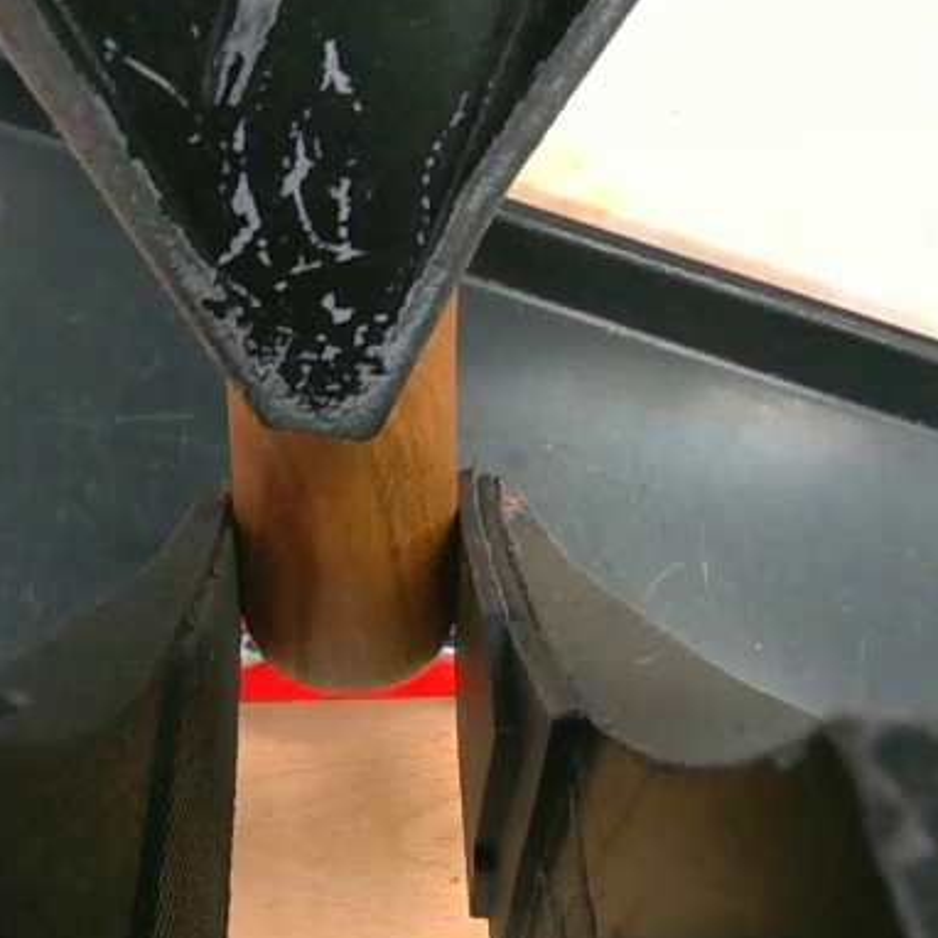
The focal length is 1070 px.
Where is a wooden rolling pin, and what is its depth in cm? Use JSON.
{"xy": [347, 502], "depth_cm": 11.7}
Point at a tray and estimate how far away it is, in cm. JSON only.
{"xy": [860, 507], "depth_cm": 27.3}
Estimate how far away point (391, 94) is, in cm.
7.9
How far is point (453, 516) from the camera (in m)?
0.128
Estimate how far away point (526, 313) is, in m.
0.278
